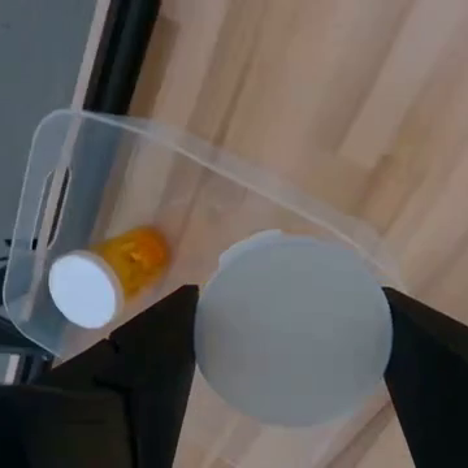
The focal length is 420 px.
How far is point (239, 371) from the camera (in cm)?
9.6
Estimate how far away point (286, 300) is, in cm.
9.2
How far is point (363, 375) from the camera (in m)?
0.094
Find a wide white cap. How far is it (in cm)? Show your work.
Pixel: (294, 332)
Edge pixels: (196, 314), (391, 349)
Apparent size = √((391 − 196)² + (349 − 314)²) = 198 px
Actual size ≈ 4.4 cm
Distance from the camera = focal length × actual size / apparent size = 420 × 4.4 / 198 = 9.3 cm
